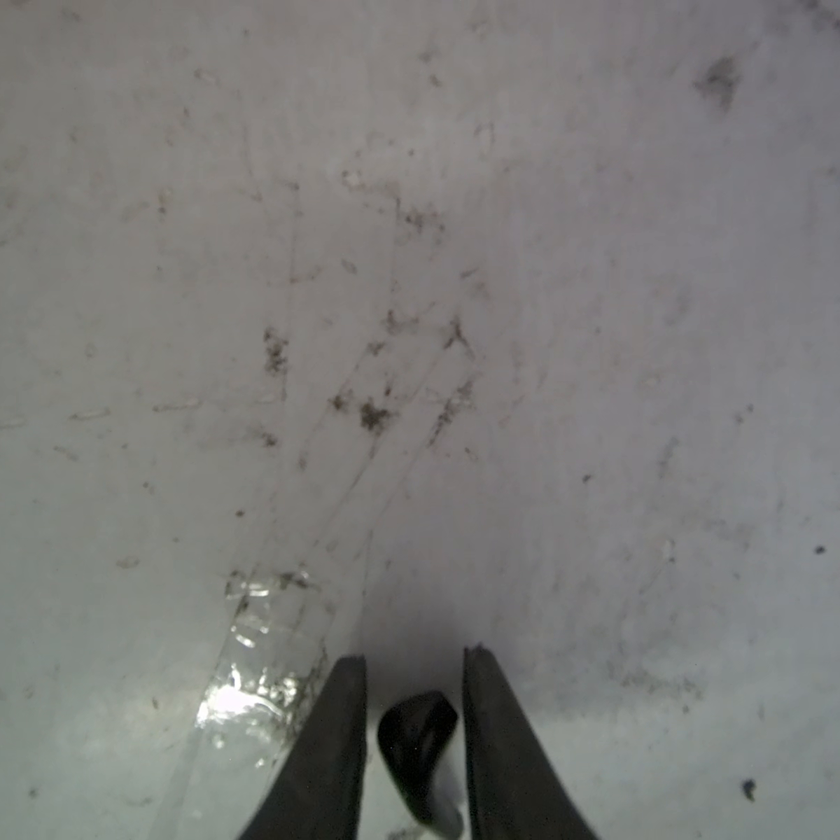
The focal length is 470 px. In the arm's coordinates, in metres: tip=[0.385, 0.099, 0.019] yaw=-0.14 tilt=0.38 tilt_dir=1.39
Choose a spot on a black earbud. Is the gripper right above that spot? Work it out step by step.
Black earbud: at (416, 733)
Going straight down, the gripper lands at: (405, 663)
Gap right in the picture: about 0.003 m
Gap up in the picture: about -0.011 m
Picture right, in the arm's axes = (cos(yaw), sin(yaw)) = (cos(-0.14), sin(-0.14)) = (0.990, -0.140)
Picture up, in the arm's axes = (-sin(yaw), cos(yaw)) = (0.140, 0.990)
Move = gap right * picture right + gap up * picture up = 0.003 * (0.990, -0.140) + (-0.011) * (0.140, 0.990) = (0.001, -0.011) m
Goal = tip + move = (0.385, 0.099) + (0.001, -0.011) = (0.386, 0.088) m
Distance to move = sqrt(0.001^2 + (-0.011)^2) = 0.011 m
Lined up (within 0.02 m)? 0.011 < 0.02, so yes
